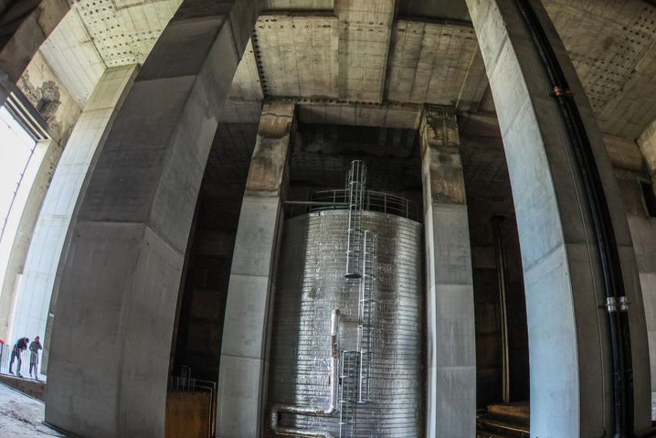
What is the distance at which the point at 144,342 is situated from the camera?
15.0 feet

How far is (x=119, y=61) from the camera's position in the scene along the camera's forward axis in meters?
11.9

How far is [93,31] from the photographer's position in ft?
36.3

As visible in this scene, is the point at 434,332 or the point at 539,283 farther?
the point at 434,332

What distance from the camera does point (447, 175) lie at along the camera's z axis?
11939mm

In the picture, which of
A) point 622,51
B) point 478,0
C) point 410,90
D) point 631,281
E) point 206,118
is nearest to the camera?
point 631,281

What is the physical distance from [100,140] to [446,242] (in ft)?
30.1

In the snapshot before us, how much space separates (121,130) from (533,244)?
5583 mm

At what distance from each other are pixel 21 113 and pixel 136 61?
3386 mm

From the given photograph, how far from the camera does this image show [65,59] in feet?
39.1

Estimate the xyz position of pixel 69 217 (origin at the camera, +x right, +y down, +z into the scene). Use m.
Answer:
(-5.94, -0.01, 10.21)

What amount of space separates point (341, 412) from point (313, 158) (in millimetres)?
9261

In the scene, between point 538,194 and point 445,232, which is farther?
point 445,232

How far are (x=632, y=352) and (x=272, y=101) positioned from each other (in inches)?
464

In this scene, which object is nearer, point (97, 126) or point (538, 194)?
point (538, 194)

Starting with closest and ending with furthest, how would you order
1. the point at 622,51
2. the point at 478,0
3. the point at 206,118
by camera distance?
the point at 206,118
the point at 478,0
the point at 622,51

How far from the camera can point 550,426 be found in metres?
4.32

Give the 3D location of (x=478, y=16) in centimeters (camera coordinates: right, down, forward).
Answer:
(285, -378, 761)

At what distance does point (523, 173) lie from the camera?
5.62 metres

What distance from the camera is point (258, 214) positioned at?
39.2ft

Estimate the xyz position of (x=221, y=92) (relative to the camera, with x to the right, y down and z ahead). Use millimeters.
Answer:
(-1592, -1916, 6577)

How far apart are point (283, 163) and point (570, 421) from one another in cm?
1021

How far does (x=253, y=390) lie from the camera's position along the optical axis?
33.9 feet
